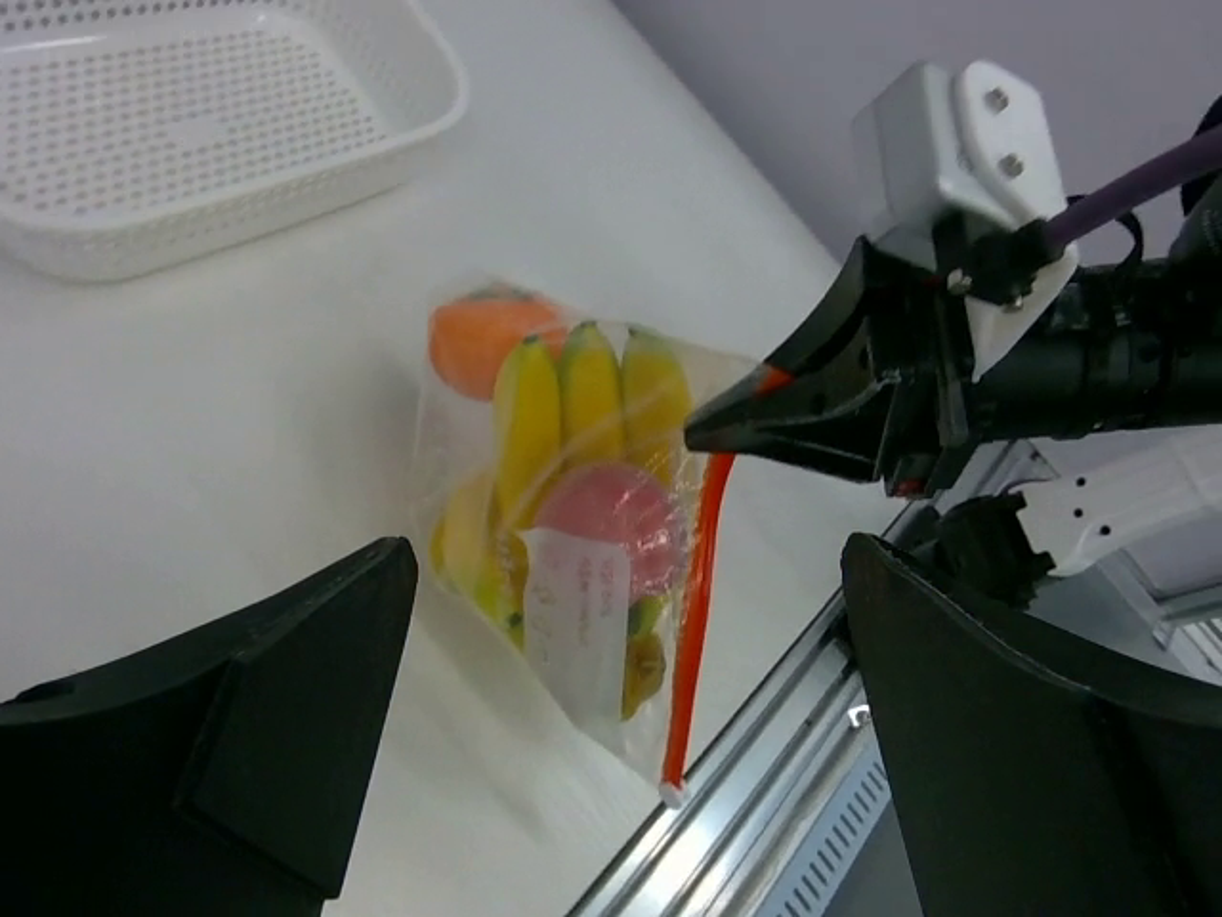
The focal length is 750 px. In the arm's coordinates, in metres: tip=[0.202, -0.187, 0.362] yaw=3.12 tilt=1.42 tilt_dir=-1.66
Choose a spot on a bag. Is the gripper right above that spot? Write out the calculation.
Bag: pixel (558, 524)
Where the gripper would land: (374, 775)
Error right in the picture ≈ 0.044 m
Error up in the picture ≈ 0.092 m
Picture right, in the arm's axes = (cos(yaw), sin(yaw)) = (cos(3.12), sin(3.12)) = (-1.000, 0.022)
Picture up, in the arm's axes = (-sin(yaw), cos(yaw)) = (-0.022, -1.000)
Move = error right × picture right + error up × picture up = 0.044 × (-1.000, 0.022) + 0.092 × (-0.022, -1.000) = (-0.046, -0.091) m
New position = tip + move = (0.202, -0.187) + (-0.046, -0.091) = (0.156, -0.278) m
Distance to move = √((-0.046)² + (-0.091)²) = 0.102 m
Lined up (within 0.02 m)? 0.102 ≥ 0.02, so no
